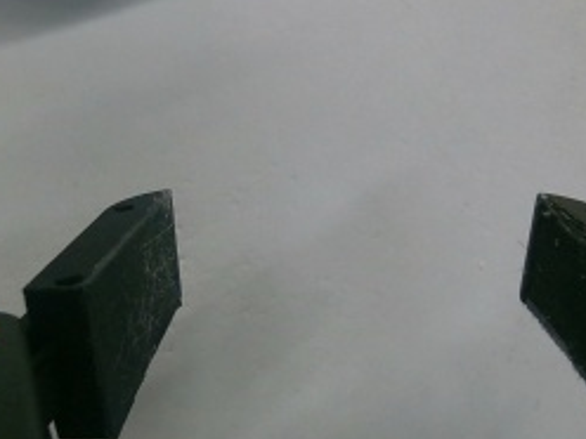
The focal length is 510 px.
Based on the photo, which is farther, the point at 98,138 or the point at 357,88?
the point at 357,88

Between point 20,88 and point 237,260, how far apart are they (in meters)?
0.082

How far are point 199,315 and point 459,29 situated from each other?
0.485ft

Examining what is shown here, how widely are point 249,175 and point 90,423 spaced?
0.091m

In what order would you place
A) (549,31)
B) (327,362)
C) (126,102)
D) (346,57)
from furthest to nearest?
(549,31)
(346,57)
(126,102)
(327,362)

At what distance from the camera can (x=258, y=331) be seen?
13.3cm

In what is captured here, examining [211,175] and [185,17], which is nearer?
[211,175]

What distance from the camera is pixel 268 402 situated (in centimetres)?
12.6

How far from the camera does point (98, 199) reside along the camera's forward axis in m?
0.142

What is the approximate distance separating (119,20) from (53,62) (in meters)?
0.026

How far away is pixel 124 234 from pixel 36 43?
4.22 inches

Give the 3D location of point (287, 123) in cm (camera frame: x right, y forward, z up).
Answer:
(-0.2, 16.4, 3.0)

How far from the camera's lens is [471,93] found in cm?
18.5

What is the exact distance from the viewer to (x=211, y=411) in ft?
0.403

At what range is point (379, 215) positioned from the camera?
0.508 ft

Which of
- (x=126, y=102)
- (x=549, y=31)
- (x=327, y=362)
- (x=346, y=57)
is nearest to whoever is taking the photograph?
(x=327, y=362)

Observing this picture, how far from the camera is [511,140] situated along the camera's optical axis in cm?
17.8

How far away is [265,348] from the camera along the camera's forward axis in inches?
5.19

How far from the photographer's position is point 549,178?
174 millimetres

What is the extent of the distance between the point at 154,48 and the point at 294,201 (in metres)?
0.069

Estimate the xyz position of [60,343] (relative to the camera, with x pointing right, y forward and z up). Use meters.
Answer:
(-0.032, 0.073, -0.017)

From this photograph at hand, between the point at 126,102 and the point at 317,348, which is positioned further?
the point at 126,102

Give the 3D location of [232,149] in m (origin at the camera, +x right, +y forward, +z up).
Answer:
(-0.018, 0.157, 0.021)
